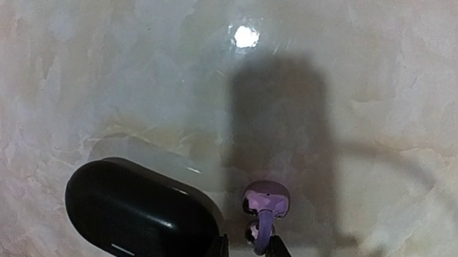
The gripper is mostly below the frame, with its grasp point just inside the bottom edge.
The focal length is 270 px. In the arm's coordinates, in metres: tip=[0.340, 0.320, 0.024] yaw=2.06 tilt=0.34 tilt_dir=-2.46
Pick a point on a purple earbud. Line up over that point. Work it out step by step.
Purple earbud: pixel (266, 200)
Going straight down, the gripper lands at: (248, 232)
Error right in the picture ≈ 0.008 m
Error up in the picture ≈ 0.019 m
Picture right, in the arm's axes = (cos(yaw), sin(yaw)) = (cos(2.06), sin(2.06)) = (-0.470, 0.883)
Picture up, in the arm's axes = (-sin(yaw), cos(yaw)) = (-0.883, -0.470)
Move = error right · picture right + error up · picture up = 0.008 · (-0.470, 0.883) + 0.019 · (-0.883, -0.470) = (-0.021, -0.002) m
Goal = tip + move = (0.340, 0.320) + (-0.021, -0.002) = (0.319, 0.318) m
Distance to move = √((-0.021)² + (-0.002)²) = 0.021 m
Lined up before moving (within 0.02 m)? 0.021 ≥ 0.02, so no
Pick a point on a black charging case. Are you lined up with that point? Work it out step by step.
Black charging case: pixel (147, 218)
Going straight down, the gripper lands at: (248, 232)
Error right in the picture ≈ -0.034 m
Error up in the picture ≈ 0.015 m
Picture right, in the arm's axes = (cos(yaw), sin(yaw)) = (cos(2.06), sin(2.06)) = (-0.470, 0.883)
Picture up, in the arm's axes = (-sin(yaw), cos(yaw)) = (-0.883, -0.470)
Move = error right · picture right + error up · picture up = -0.034 · (-0.470, 0.883) + 0.015 · (-0.883, -0.470) = (0.003, -0.037) m
Goal = tip + move = (0.340, 0.320) + (0.003, -0.037) = (0.343, 0.283) m
Distance to move = √(0.003² + (-0.037)²) = 0.037 m
Lined up (within 0.02 m)? 0.037 ≥ 0.02, so no
